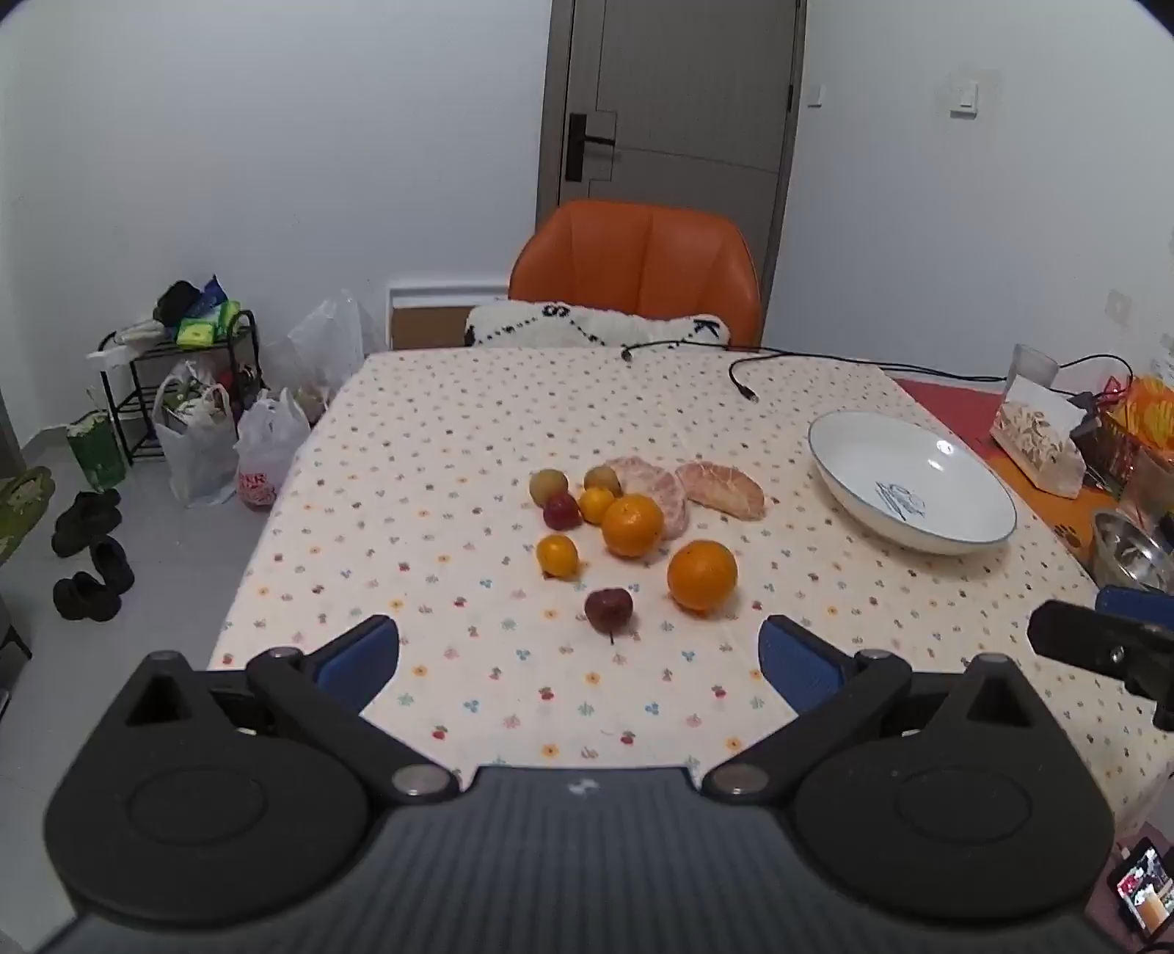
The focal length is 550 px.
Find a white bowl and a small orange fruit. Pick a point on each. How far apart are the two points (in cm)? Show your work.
White bowl: at (907, 481), depth ≈ 44.4 cm
Small orange fruit: at (556, 551), depth ≈ 32.1 cm
Offset across the image ≈ 31.9 cm
Depth offset = 44.4 - 32.1 = 12.3 cm
Distance = sqrt(offset across the image^2 + depth offset^2) = sqrt(31.9^2 + 12.3^2) = 34.2 cm
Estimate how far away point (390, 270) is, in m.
1.63
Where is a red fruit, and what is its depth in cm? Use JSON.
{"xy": [560, 511], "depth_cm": 35.8}
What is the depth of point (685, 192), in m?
1.63
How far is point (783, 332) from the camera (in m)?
1.81
